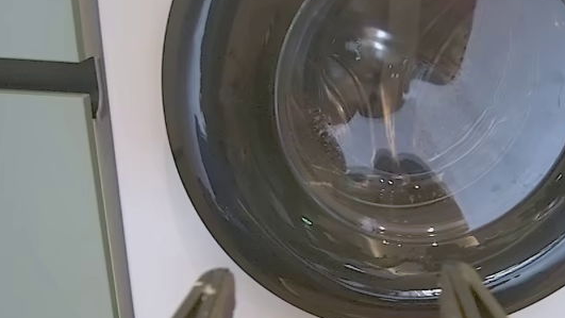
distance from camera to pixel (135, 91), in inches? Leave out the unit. 19.3
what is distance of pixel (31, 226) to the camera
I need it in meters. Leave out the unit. 0.557
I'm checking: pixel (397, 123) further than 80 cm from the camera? No
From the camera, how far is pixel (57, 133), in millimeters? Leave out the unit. 517
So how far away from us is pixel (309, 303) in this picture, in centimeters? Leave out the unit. 53.8
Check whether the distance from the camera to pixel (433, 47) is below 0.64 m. Yes
